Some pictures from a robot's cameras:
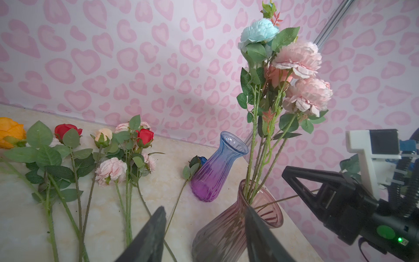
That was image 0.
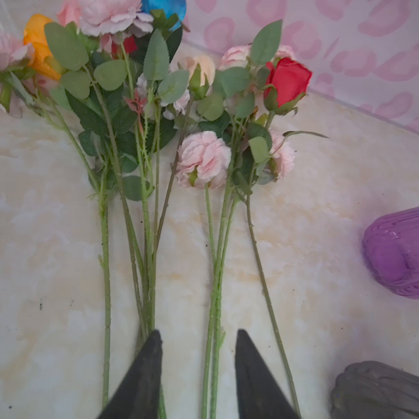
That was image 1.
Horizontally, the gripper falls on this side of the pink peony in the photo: right
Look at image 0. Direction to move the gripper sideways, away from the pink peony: left.
